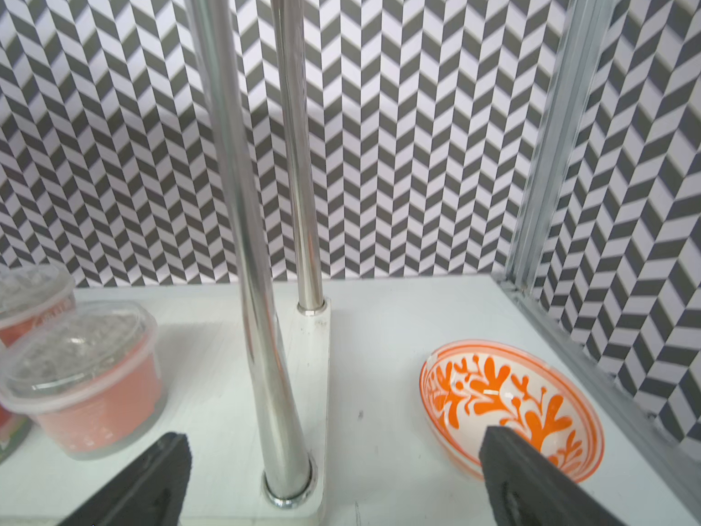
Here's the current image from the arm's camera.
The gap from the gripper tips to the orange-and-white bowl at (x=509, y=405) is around 9 in.
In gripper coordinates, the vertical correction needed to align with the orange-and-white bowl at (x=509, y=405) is 5 in down.
